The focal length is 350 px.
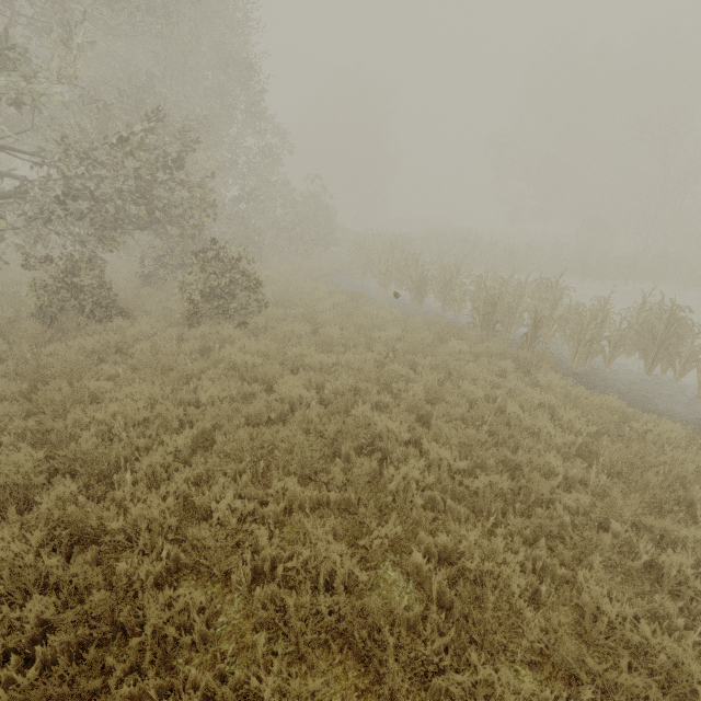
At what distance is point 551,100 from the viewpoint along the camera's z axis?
34.5 metres

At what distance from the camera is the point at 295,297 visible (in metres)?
11.9

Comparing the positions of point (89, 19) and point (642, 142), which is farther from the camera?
point (642, 142)

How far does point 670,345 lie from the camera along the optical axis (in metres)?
8.25

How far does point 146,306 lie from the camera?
10.7m

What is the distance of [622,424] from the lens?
6.50 metres

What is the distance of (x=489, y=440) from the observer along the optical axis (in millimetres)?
5258

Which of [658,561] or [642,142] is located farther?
[642,142]

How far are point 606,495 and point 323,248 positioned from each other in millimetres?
20066

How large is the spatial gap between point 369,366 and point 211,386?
120 inches

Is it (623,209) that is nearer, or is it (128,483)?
(128,483)

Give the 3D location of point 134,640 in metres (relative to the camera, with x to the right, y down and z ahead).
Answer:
(-1.69, 2.26, 2.74)

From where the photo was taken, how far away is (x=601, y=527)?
177 inches

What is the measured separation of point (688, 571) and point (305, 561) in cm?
394

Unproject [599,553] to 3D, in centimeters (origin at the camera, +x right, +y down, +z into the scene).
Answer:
(274, 223, 386)

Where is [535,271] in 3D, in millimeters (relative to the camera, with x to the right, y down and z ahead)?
(11593, -4988, 22016)

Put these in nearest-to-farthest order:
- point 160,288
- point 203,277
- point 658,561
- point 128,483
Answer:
point 658,561, point 128,483, point 203,277, point 160,288

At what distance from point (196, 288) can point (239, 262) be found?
1321 millimetres

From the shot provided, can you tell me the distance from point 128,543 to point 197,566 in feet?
2.94

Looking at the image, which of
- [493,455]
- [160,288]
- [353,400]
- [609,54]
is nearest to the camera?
[493,455]

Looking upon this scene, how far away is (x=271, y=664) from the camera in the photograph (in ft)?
9.98
